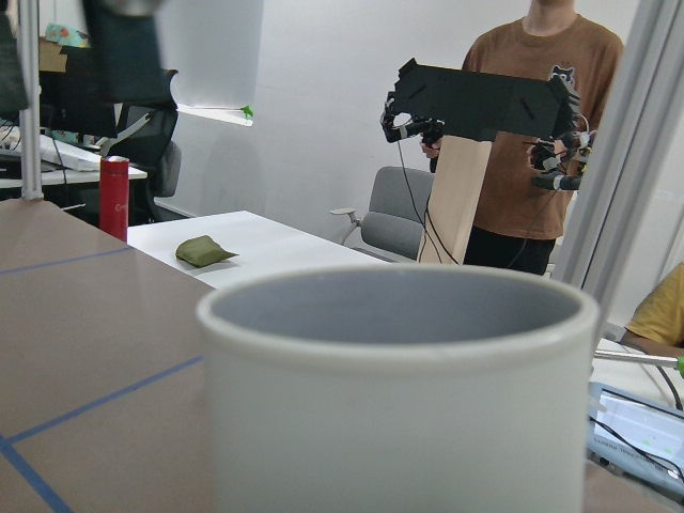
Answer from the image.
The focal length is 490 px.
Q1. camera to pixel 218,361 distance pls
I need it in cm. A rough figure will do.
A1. around 12 centimeters

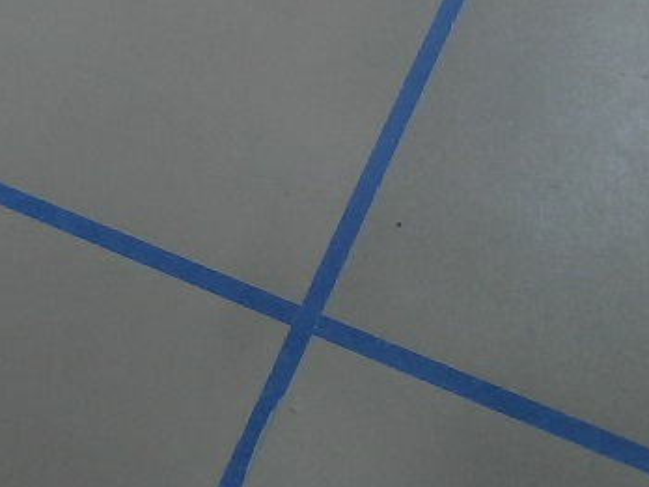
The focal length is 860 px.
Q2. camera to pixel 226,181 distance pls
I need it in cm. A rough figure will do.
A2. around 41 centimeters

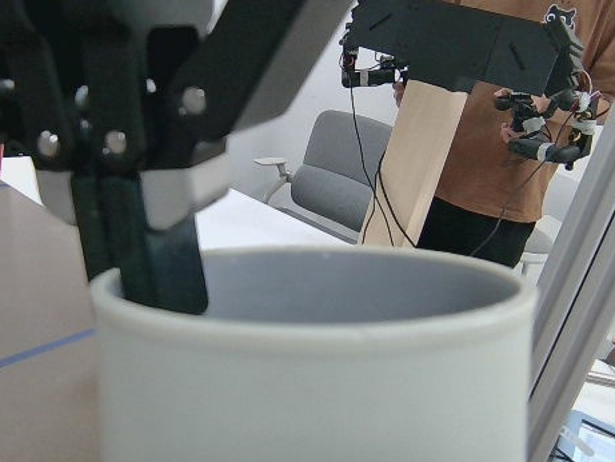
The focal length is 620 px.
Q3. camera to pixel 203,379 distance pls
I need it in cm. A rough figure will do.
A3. around 10 centimeters

